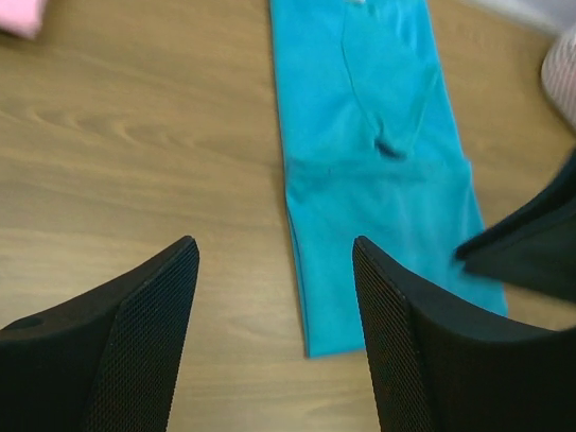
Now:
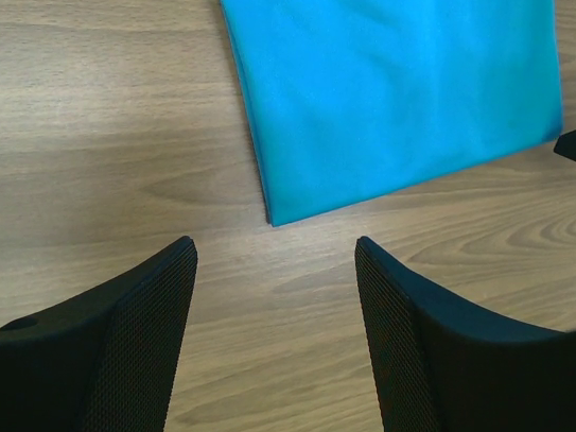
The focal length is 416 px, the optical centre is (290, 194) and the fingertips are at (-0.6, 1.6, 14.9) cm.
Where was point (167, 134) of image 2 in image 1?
[247, 286]
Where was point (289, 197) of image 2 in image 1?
[321, 334]
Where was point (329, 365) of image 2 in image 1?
out of view
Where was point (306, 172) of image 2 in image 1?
[332, 319]
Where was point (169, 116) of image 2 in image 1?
[250, 274]
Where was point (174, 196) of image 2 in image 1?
[245, 327]
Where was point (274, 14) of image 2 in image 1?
[318, 221]
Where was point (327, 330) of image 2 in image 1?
out of view
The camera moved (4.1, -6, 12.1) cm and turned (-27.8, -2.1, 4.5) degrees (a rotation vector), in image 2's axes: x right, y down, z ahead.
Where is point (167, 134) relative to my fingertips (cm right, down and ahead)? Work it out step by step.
Match in image 1: (247, 286)
Lens distortion: small
With the camera's turn undone = (247, 286) rotated by (27.8, 2.1, -4.5) degrees = (262, 83)
Shift in x = 262 - 167 = 95 px
Pixels from centre = 262 - 290 = -28 px
Depth = (focal length · move right - pixels from centre · move ahead) / shift = (416 · 4.1 - (-28) · 12.1) / 95 = (1705.6 - (-338.8)) / 95 = 2044.4 / 95 = 21.5 cm
Right of the camera = (x - centre x) · depth / focal length = (167 - 290) · 21.5 / 416 = -6.4 cm
Down from the camera = (y - centre y) · depth / focal length = (134 - 194) · 21.5 / 416 = -3.1 cm
Offset = (right, down, depth) - fingertips = (-6.4, -3.1, 21.5) - (-0.6, 1.6, 14.9) = (-5.8, -4.7, 6.6) cm
Would the fingertips close on that exact spot? no
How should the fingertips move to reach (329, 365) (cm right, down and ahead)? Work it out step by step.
Match in image 1: out of view, so can't triangulate
Depth by eye ≈ 27.5 cm
Right of the camera = (x - centre x) · depth / focal length = (329 - 290) · 27.5 / 416 = 2.6 cm
Down from the camera = (y - centre y) · depth / focal length = (365 - 194) · 27.5 / 416 = 11.3 cm
Offset = (right, down, depth) - fingertips = (2.6, 11.3, 27.5) - (-0.6, 1.6, 14.9) = (3.2, 9.7, 12.6) cm
Would the fingertips close on that exact spot? no
